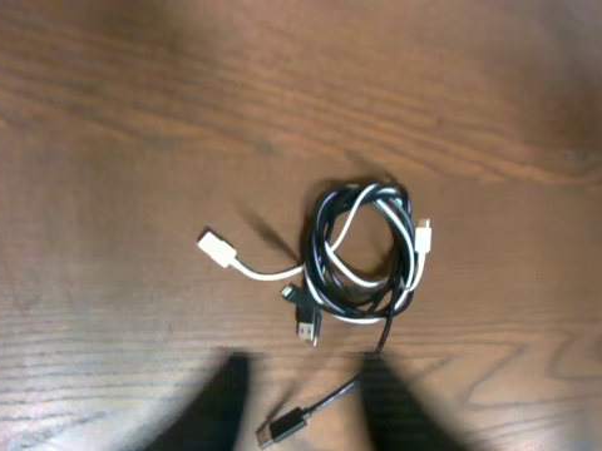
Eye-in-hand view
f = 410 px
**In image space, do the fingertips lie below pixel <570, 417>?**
No.

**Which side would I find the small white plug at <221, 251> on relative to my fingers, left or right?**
Aligning the TCP with the small white plug at <221, 251> requires a shift to the left.

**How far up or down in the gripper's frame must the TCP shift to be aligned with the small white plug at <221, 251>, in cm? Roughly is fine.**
In gripper coordinates, the vertical correction needed to align with the small white plug at <221, 251> is 8cm down.

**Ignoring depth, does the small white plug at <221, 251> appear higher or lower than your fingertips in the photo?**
The small white plug at <221, 251> is higher in the photo.

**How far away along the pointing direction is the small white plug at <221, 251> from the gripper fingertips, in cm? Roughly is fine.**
The remaining forward travel before the fingers are even with the small white plug at <221, 251> is 19cm.

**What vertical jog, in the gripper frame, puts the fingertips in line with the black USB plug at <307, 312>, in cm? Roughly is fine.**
The TCP, moving up or down in the gripper frame to center on the black USB plug at <307, 312>, needs to go 13cm down.

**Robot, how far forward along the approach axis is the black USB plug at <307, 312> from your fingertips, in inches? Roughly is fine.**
The black USB plug at <307, 312> lies ahead of the gripper tips, along the gripper axis, by 7in.

